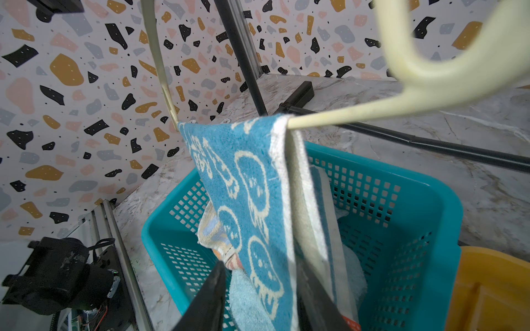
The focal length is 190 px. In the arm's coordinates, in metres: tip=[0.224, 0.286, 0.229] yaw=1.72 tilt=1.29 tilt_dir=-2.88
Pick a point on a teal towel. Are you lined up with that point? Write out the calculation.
Teal towel: pixel (243, 171)
Spot straight below the gripper: below the picture
Error right in the picture: about -0.007 m
Error up in the picture: about 0.050 m
Picture right, in the arm's axes = (cos(yaw), sin(yaw)) = (cos(1.72), sin(1.72)) = (-0.149, 0.989)
Picture up, in the arm's axes = (-sin(yaw), cos(yaw)) = (-0.989, -0.149)
Move = error right * picture right + error up * picture up = -0.007 * (-0.149, 0.989) + 0.050 * (-0.989, -0.149) = (-0.048, -0.014) m
Target = tip + move = (0.224, 0.286) + (-0.048, -0.014) = (0.176, 0.272) m
Length of the move = sqrt((-0.048)^2 + (-0.014)^2) = 0.050 m
Lined up (within 0.02 m)? 0.050 >= 0.02, so no
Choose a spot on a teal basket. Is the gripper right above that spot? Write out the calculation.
Teal basket: pixel (424, 217)
Spot straight below the gripper: below the picture
Error right in the picture: about 0.143 m
Error up in the picture: about 0.080 m
Picture right, in the arm's axes = (cos(yaw), sin(yaw)) = (cos(1.72), sin(1.72)) = (-0.149, 0.989)
Picture up, in the arm's axes = (-sin(yaw), cos(yaw)) = (-0.989, -0.149)
Move = error right * picture right + error up * picture up = 0.143 * (-0.149, 0.989) + 0.080 * (-0.989, -0.149) = (-0.100, 0.130) m
Target = tip + move = (0.224, 0.286) + (-0.100, 0.130) = (0.124, 0.416) m
Length of the move = sqrt((-0.100)^2 + 0.130^2) = 0.164 m
Lined up (within 0.02 m)? 0.164 >= 0.02, so no
